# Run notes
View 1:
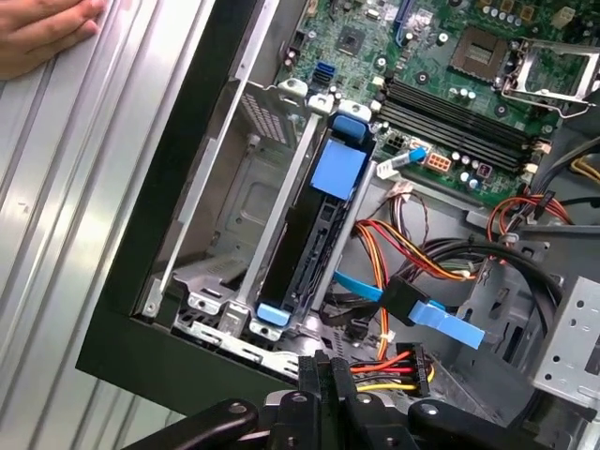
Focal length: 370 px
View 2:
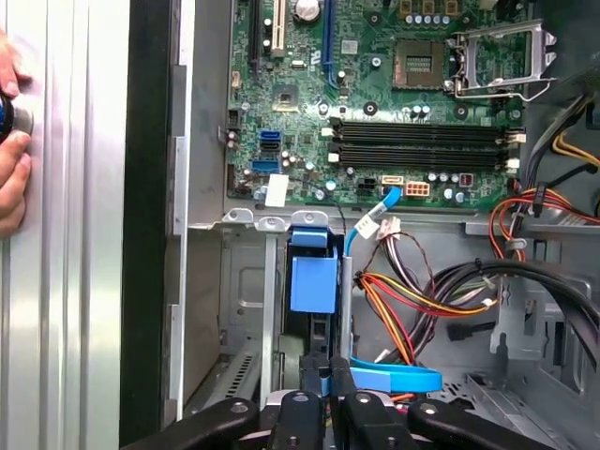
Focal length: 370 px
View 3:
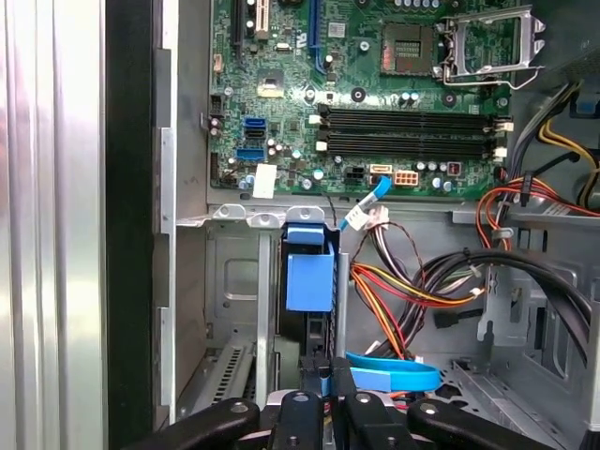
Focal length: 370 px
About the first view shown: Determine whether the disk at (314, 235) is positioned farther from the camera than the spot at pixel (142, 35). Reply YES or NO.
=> NO
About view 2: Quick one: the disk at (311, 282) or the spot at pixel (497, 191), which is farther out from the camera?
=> the spot at pixel (497, 191)
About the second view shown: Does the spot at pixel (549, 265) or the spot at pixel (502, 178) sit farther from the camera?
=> the spot at pixel (502, 178)
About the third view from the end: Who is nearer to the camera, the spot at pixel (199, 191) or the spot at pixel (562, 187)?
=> the spot at pixel (199, 191)
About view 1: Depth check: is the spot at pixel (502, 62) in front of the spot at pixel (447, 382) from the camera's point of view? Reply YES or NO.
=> NO
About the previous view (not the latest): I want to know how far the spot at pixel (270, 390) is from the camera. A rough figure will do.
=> 18 centimeters
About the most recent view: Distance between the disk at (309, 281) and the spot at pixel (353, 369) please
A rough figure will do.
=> 4 centimeters
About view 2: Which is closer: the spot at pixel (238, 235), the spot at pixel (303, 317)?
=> the spot at pixel (303, 317)
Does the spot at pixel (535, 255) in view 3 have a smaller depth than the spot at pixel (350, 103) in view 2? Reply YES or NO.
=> YES
